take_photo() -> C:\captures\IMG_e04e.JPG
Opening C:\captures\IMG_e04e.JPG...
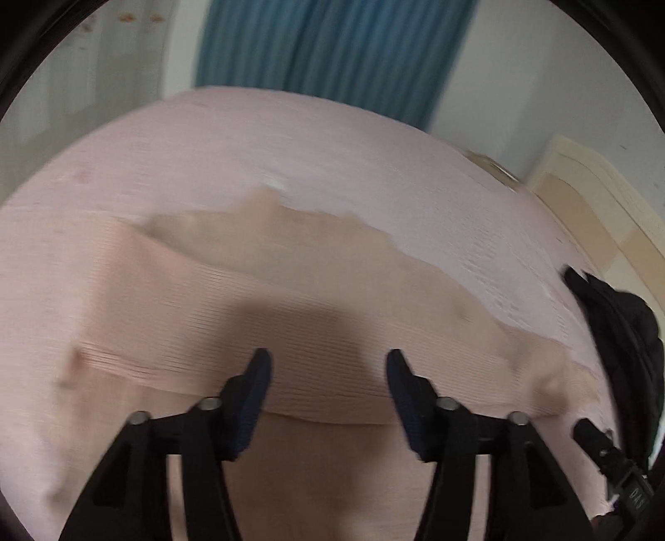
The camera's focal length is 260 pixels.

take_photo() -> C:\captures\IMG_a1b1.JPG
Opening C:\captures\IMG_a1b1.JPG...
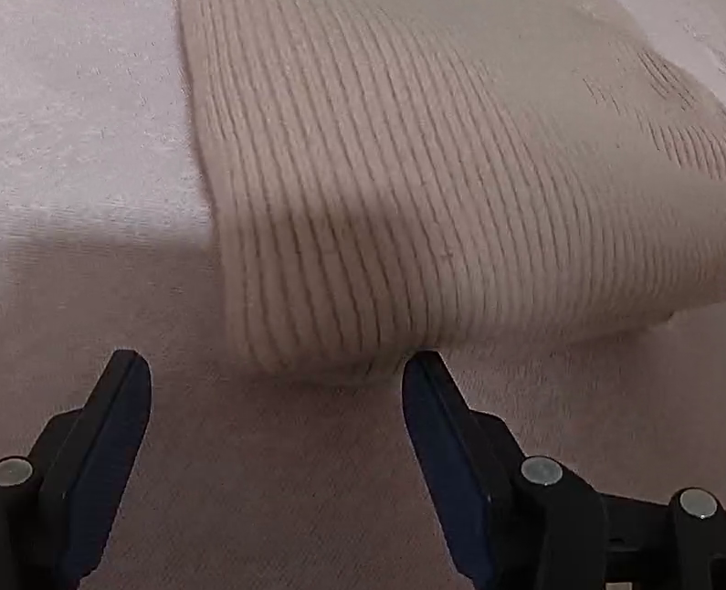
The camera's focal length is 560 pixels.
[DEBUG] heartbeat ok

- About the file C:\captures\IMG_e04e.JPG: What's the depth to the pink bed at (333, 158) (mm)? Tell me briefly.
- Depth: 448 mm.
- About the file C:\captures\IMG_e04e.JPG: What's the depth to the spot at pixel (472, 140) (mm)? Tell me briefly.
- About 1648 mm.
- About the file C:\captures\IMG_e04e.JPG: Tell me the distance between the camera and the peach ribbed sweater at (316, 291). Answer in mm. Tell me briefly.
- Around 202 mm.
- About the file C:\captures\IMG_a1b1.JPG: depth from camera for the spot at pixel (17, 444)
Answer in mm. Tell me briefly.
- Its depth is about 112 mm.
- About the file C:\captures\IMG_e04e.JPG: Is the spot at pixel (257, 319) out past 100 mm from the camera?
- Yes
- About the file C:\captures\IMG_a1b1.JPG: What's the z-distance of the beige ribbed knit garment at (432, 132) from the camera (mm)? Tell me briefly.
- 148 mm, roughly.
